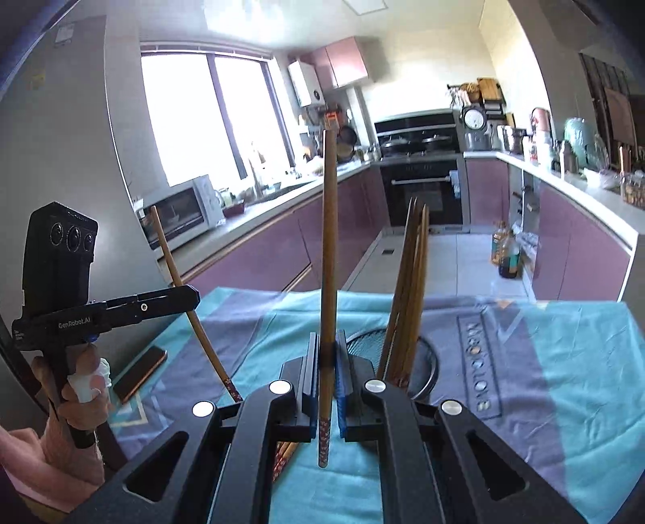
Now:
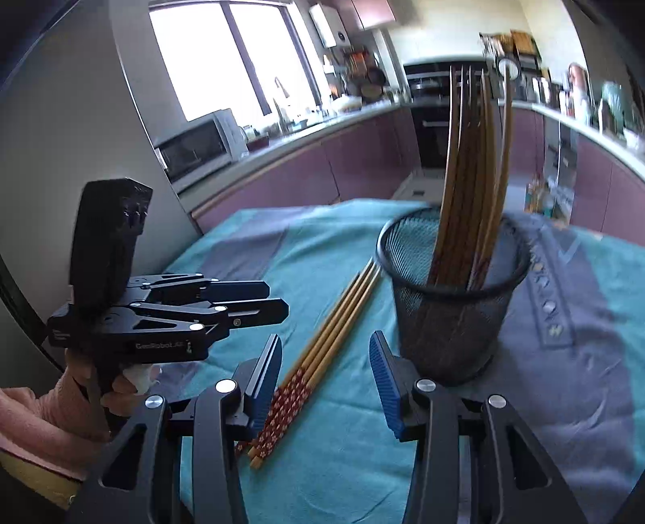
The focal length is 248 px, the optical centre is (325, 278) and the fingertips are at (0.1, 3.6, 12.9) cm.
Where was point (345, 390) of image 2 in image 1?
[313, 458]
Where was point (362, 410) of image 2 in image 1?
[326, 472]
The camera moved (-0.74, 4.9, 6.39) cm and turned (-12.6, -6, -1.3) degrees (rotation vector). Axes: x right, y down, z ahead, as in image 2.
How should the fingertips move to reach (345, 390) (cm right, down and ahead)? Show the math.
Same point in image 1: (313, 458)
Lens distortion: too large to triangulate
Depth by eye ≈ 17.5 cm
Right of the camera ≈ 1.6 cm
Down from the camera ≈ 8.5 cm
Offset = (right, down, depth) - fingertips = (1.6, 8.5, 17.5) - (0.1, 3.6, 12.9) = (1.5, 4.9, 4.6) cm
Would the fingertips close on that exact spot? no
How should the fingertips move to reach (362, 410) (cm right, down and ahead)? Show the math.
Same point in image 1: (326, 472)
Lens distortion: too large to triangulate
Depth by eye ≈ 15.9 cm
Right of the camera ≈ 2.7 cm
Down from the camera ≈ 9.5 cm
Offset = (right, down, depth) - fingertips = (2.7, 9.5, 15.9) - (0.1, 3.6, 12.9) = (2.6, 5.9, 3.0) cm
Would the fingertips close on that exact spot? no
